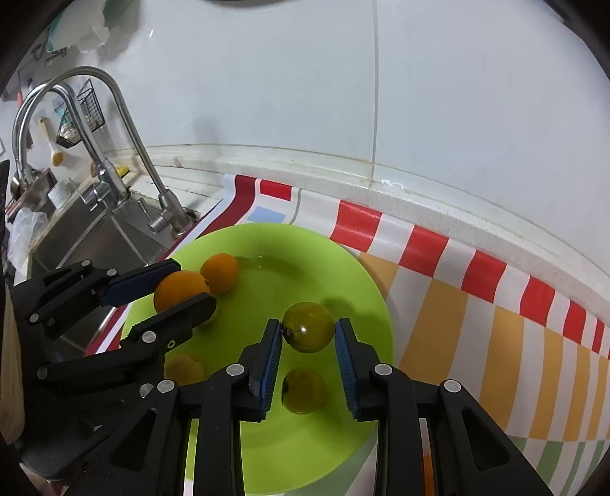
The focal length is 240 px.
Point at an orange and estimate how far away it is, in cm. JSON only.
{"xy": [178, 292], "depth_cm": 13.1}
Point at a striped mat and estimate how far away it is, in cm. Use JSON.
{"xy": [457, 312], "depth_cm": 16.2}
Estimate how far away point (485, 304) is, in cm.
16.1
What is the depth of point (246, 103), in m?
0.198
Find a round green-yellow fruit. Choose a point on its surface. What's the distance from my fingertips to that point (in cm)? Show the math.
Where the fingertips would meet: at (310, 327), depth ≈ 12.9 cm
Round green-yellow fruit: at (309, 327), depth ≈ 11.3 cm
Forward = object depth - fingertip depth = 11.3 - 12.9 = -1.6 cm
Right of the fingertips ≈ -0.1 cm
Down from the fingertips ≈ -0.4 cm
Straight-line distance = sqrt(forward^2 + right^2 + down^2) = sqrt((-1.6)^2 + (-0.1)^2 + (-0.4)^2) = 1.7 cm
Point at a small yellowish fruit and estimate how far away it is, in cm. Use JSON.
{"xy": [185, 368], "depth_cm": 12.9}
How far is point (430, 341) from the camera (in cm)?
15.2
